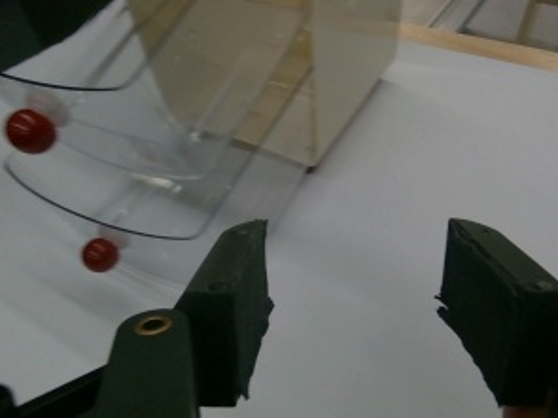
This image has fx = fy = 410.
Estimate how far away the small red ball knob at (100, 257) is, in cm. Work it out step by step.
Physical size ≈ 1.6 cm
Opposite edges: (100, 239), (100, 271)
Apparent size = 271 - 239 = 32 px
Distance from the camera = focal length · physical size / apparent size = 410 · 1.6 / 32 = 20.5 cm
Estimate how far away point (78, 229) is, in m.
0.257
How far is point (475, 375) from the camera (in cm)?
18.8
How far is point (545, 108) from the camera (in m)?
0.328
